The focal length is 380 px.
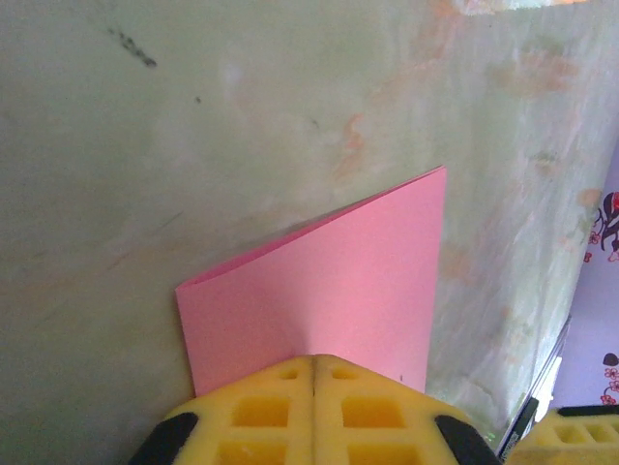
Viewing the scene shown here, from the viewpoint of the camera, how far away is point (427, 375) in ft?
0.538

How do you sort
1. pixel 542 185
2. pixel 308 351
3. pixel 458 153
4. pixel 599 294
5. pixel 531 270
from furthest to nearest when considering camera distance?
1. pixel 599 294
2. pixel 531 270
3. pixel 542 185
4. pixel 458 153
5. pixel 308 351

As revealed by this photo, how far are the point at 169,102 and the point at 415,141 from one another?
0.074 metres

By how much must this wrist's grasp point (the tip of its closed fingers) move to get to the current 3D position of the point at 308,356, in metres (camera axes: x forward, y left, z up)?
(-0.005, 0.001, 0.000)

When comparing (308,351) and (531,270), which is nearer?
(308,351)

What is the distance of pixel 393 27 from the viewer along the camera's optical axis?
8.8cm

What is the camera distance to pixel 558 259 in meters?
0.362

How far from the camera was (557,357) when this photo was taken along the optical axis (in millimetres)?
590

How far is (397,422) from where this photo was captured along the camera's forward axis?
68 millimetres

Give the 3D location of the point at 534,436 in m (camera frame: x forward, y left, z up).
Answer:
(0.165, -0.098, -0.089)

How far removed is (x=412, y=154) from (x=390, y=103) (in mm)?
20

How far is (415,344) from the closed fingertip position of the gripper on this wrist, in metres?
0.064

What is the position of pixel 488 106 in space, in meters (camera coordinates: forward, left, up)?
(0.141, -0.067, 0.047)

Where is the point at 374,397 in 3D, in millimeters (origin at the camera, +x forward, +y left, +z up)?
(71, -12, -31)

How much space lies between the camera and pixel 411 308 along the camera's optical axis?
0.437 ft

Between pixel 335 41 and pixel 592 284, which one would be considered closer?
pixel 335 41

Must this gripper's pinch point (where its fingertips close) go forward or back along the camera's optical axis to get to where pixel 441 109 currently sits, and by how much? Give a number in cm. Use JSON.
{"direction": "forward", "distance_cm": 1.9}

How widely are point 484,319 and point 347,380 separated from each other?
0.163 metres

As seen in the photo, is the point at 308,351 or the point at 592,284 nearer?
the point at 308,351

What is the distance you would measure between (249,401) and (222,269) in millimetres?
25

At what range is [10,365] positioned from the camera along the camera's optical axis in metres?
0.047

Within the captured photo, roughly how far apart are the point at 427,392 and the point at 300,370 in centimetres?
11.2

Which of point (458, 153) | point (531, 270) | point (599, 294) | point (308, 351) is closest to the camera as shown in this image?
point (308, 351)

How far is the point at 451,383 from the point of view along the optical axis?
0.193 metres

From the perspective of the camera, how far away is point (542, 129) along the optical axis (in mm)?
205

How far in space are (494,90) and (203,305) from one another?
0.134m

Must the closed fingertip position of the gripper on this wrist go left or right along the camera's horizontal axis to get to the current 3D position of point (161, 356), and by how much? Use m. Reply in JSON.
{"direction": "left", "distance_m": 0.026}
